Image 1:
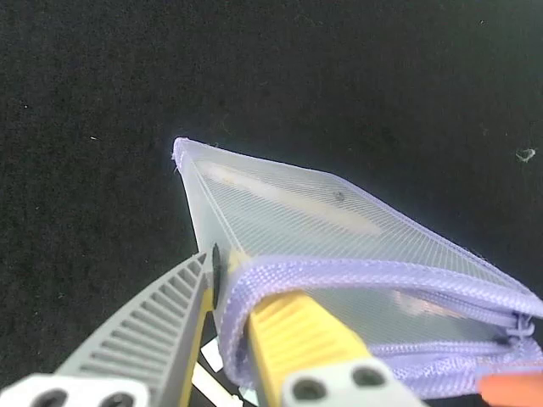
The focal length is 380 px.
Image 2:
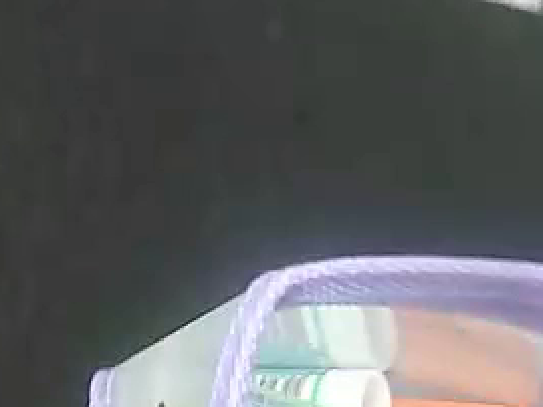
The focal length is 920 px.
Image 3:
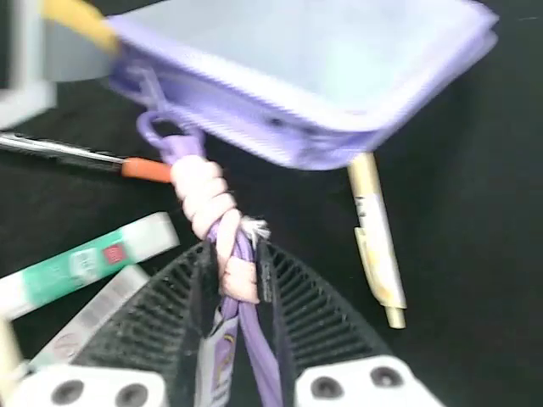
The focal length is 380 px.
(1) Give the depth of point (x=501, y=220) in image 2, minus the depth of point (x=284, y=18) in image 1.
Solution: 7.2 centimetres
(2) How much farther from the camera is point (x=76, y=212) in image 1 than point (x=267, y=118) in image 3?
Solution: 12.1 centimetres
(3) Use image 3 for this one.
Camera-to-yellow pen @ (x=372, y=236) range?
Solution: 22.1 centimetres
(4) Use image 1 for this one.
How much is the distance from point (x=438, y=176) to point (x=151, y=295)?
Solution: 31.1 centimetres
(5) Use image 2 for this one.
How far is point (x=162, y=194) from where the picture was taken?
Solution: 35.4 centimetres
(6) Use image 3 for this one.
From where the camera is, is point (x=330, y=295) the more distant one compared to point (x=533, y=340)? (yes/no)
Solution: No
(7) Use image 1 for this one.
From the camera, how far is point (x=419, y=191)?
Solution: 34.2 centimetres
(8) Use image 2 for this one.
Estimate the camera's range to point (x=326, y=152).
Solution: 37.9 centimetres
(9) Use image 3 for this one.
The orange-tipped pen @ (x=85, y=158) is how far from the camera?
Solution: 21.7 centimetres
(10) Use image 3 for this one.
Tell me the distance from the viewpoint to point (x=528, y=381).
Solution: 21.3 centimetres
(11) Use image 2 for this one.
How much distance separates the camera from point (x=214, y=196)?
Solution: 35.9 centimetres
